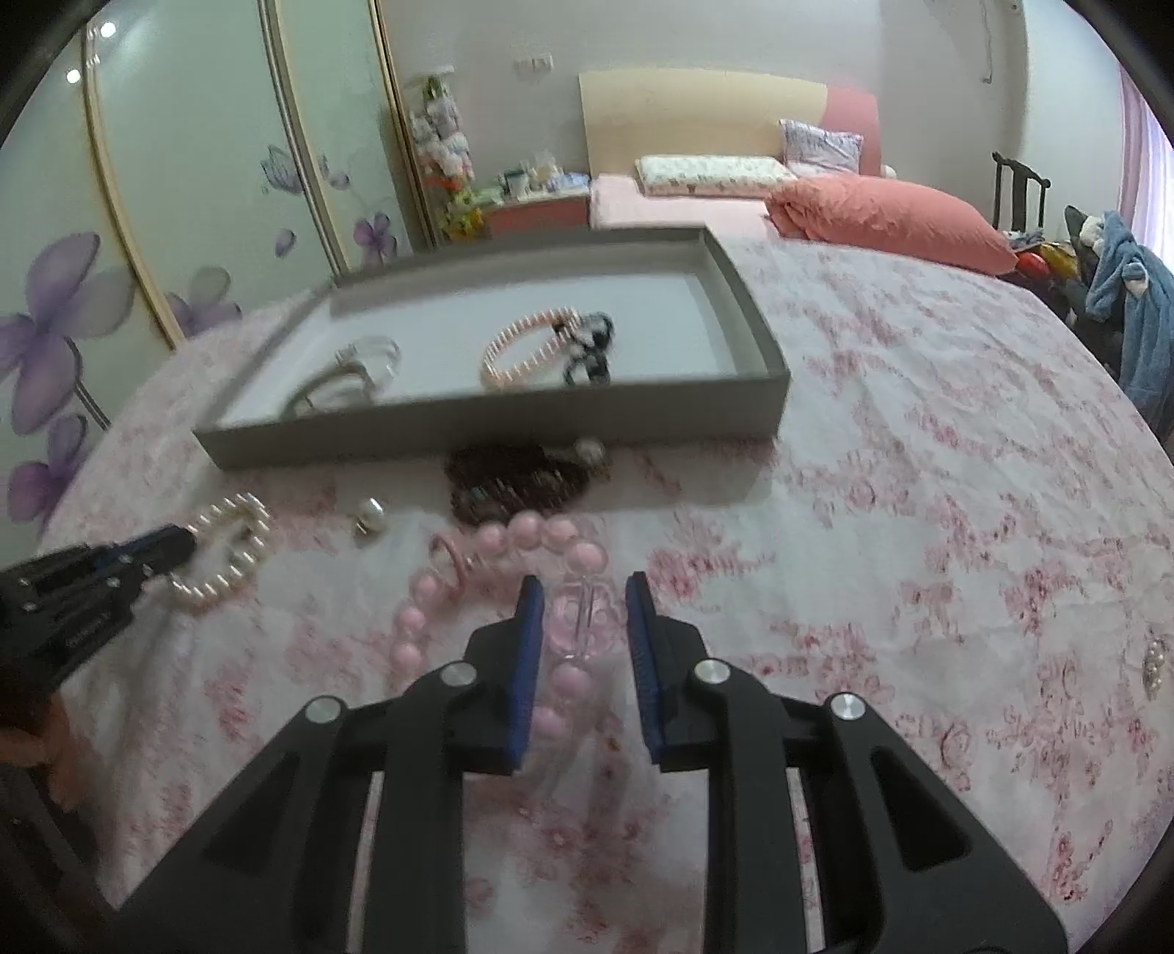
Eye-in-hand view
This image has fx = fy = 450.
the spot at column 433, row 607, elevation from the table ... 0.0 cm.
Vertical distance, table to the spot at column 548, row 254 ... 1.6 cm.
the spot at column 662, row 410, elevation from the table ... 2.0 cm.
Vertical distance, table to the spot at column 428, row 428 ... 1.8 cm.
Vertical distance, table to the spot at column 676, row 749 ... 5.7 cm.
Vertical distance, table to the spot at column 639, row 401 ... 2.5 cm.
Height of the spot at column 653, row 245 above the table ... 1.7 cm.
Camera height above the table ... 13.5 cm.
